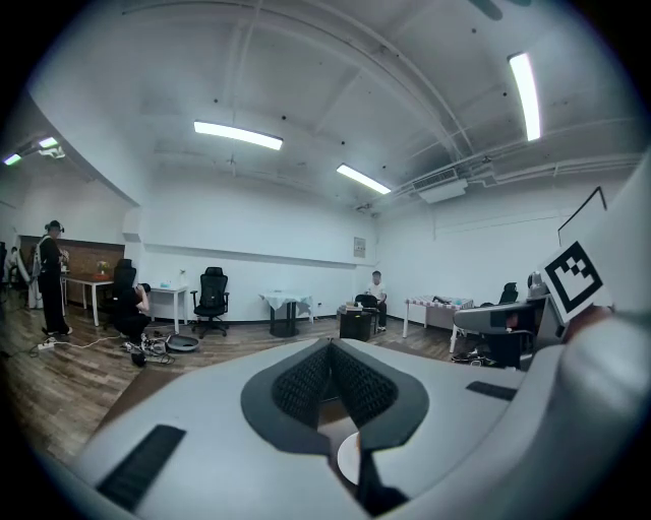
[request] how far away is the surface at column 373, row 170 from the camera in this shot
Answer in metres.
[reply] 3.10 m or so.
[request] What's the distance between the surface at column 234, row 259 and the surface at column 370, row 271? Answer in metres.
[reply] I'd say 3.78 m.
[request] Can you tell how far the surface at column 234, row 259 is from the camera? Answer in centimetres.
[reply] Somewhere near 290 cm.
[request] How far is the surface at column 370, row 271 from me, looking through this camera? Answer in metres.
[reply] I'd estimate 4.75 m.
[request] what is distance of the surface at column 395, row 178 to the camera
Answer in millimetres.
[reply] The camera is 3313 mm from the surface at column 395, row 178.
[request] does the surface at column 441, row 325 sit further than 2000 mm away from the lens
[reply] yes
